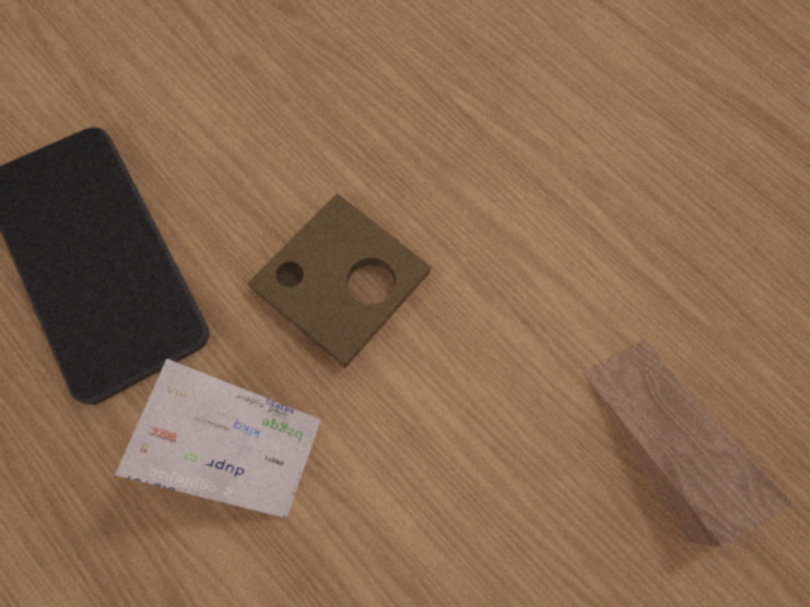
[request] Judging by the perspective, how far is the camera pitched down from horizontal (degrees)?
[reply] 72
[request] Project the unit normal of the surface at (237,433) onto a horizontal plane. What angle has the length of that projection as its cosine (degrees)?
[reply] 47
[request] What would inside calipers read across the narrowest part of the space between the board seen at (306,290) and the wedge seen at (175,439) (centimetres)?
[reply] 3.0
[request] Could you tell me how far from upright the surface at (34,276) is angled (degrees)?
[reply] 90
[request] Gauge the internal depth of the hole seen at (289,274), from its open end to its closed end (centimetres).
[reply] 0.9
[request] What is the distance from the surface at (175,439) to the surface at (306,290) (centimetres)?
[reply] 10.4
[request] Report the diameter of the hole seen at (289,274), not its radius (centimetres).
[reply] 1.5
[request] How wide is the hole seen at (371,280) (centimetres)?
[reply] 2.8
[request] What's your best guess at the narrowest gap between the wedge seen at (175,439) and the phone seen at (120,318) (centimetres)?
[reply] 1.8
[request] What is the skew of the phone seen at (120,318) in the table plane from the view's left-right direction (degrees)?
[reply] 59
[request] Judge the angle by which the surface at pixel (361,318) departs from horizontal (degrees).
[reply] 0
